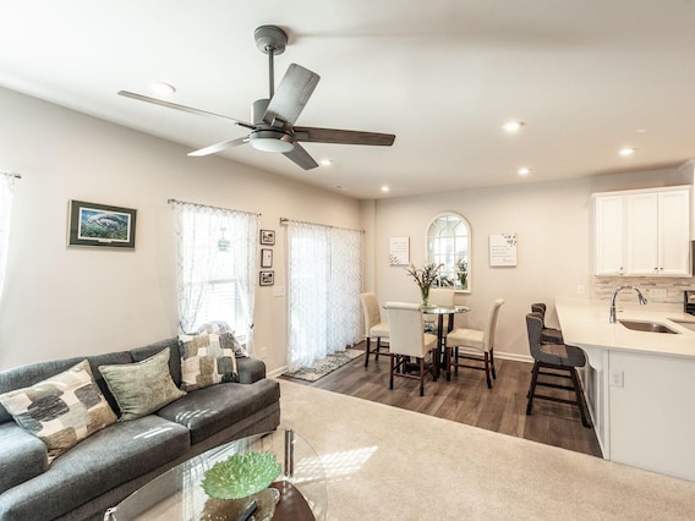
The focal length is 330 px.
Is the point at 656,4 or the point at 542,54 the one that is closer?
the point at 656,4

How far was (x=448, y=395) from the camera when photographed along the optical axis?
3767 mm

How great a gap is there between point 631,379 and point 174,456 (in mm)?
3291

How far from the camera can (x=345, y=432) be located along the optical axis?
9.80ft

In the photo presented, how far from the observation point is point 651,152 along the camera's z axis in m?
3.52

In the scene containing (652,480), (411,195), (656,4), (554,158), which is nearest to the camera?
(656,4)

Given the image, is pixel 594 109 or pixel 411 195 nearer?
pixel 594 109

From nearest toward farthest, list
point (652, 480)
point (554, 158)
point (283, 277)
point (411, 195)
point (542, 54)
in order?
point (542, 54)
point (652, 480)
point (554, 158)
point (283, 277)
point (411, 195)

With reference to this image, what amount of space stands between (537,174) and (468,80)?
2940 millimetres

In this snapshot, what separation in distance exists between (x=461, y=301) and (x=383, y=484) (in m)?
3.74

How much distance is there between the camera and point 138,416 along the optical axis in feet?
7.71

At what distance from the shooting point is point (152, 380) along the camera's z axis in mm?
2496

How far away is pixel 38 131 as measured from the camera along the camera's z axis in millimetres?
2500

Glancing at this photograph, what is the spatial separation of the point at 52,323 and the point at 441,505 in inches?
120

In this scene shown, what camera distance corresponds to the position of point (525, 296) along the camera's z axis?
5.04 metres

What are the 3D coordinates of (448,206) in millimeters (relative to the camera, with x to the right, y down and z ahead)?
(1751, -940, 5716)

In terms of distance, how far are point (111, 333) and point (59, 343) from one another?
0.36 m

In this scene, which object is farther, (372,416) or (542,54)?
(372,416)

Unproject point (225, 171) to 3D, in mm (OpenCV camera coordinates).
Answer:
(-1410, -1029, 3880)

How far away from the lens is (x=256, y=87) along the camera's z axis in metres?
2.30

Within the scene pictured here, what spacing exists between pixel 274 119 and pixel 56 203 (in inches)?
80.7

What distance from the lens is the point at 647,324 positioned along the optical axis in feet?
11.5

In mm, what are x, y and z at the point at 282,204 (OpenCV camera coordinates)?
(-913, -779, 4671)
